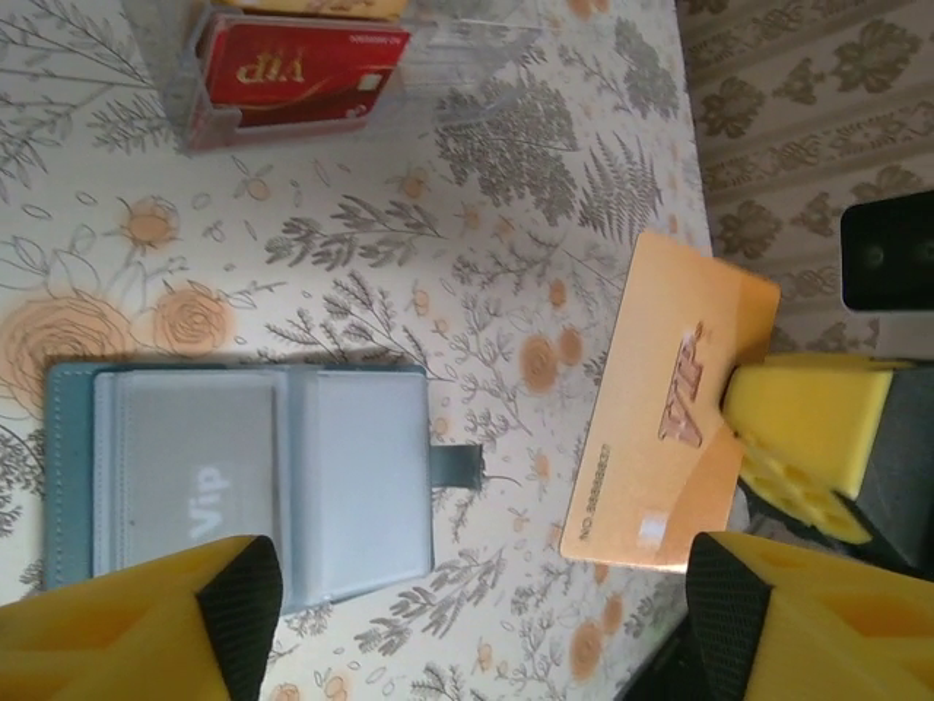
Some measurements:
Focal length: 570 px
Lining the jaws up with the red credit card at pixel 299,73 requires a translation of 2.7 inches left and 2.9 inches up.
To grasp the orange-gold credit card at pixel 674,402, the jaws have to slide right.
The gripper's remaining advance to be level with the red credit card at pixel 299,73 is 6.9 inches.
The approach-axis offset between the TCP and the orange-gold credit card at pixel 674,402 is 2.4 inches.
